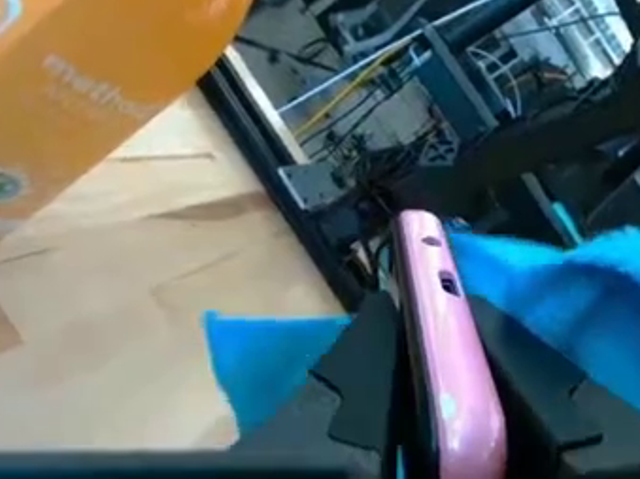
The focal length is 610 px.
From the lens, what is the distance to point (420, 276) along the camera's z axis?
9.9 cm

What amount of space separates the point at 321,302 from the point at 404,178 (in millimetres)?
146

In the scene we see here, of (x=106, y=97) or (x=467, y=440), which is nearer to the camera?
(x=467, y=440)

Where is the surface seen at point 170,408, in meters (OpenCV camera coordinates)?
(-0.082, 0.093, 0.349)

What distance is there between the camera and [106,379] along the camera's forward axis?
12.66 inches

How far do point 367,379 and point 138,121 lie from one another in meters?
0.209

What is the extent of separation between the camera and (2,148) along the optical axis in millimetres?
238

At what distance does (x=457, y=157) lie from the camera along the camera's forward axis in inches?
21.82

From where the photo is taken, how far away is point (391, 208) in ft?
1.981

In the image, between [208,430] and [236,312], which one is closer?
[208,430]

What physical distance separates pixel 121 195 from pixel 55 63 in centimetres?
21.4

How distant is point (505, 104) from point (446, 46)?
0.487ft

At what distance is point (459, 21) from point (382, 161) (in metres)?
0.601

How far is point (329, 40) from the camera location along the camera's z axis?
4.186 metres

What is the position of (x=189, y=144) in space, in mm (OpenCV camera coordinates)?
(-116, -86, 559)

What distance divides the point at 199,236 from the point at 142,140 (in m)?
0.090

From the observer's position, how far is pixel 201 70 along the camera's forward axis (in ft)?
0.822

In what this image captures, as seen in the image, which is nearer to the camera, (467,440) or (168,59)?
(467,440)

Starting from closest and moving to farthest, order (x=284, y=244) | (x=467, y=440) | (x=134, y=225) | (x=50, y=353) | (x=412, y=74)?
1. (x=467, y=440)
2. (x=50, y=353)
3. (x=134, y=225)
4. (x=284, y=244)
5. (x=412, y=74)

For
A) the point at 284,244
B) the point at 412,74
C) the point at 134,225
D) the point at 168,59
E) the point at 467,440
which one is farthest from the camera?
the point at 412,74

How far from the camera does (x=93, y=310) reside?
34.2 centimetres

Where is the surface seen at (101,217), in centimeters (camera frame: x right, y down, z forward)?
(-13.5, -1.4, 39.2)

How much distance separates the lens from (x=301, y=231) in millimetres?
630
